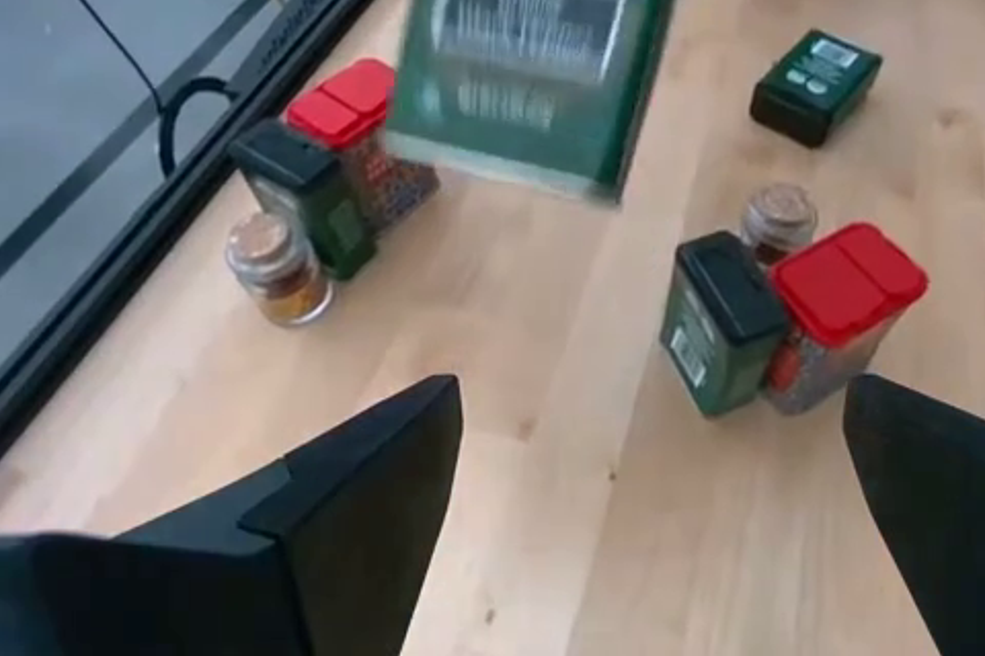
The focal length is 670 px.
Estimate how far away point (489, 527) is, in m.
0.315
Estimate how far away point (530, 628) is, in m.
0.290
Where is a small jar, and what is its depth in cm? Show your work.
Position in the image: (276, 267)
Endpoints: (245, 220), (312, 316)
Span in the image = sqrt((312 - 245)^2 + (316 - 220)^2) = 117 px
Real span ≈ 6.3 cm
Distance = focal length * real span / span in the image = 670 * 6.3 / 117 = 36.1 cm
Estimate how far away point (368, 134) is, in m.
0.364
